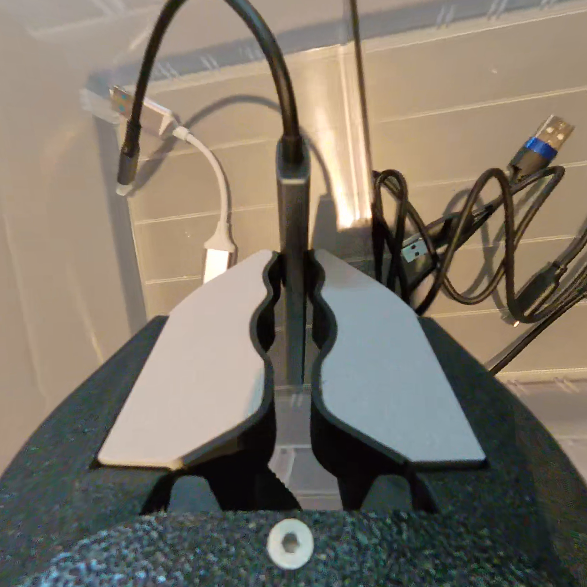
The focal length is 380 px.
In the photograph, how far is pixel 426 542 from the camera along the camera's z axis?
4.9 cm

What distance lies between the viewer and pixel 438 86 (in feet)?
0.612

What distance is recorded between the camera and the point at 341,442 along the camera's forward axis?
0.069 m

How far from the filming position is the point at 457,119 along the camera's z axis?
0.187m

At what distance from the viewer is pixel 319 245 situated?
0.206 m

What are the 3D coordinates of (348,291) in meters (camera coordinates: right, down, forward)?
(0.015, 0.000, 0.103)

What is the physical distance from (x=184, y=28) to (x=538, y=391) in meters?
0.245

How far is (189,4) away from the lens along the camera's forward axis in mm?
157

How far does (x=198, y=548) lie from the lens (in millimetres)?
49

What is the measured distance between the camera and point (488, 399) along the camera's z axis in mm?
73

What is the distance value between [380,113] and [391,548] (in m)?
0.193

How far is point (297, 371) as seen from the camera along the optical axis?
144 millimetres

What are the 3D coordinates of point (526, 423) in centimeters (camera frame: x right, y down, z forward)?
(4.2, 2.4, 6.9)

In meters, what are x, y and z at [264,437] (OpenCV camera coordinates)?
(-0.005, 0.028, 0.074)
